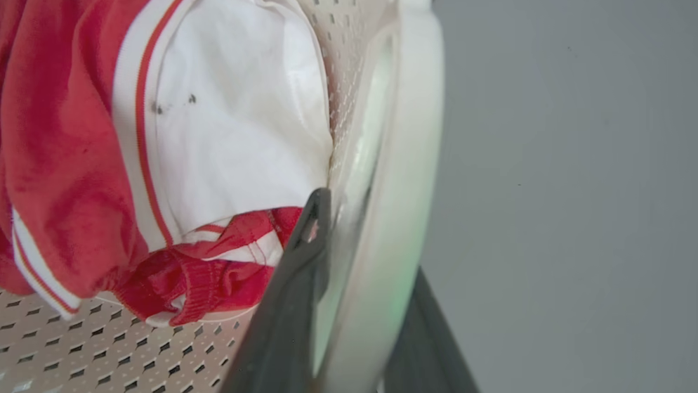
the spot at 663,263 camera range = 413 mm.
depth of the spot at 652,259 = 414 mm.
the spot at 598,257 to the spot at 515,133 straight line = 179 mm.
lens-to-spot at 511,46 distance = 407 mm.
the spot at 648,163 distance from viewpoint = 416 mm.
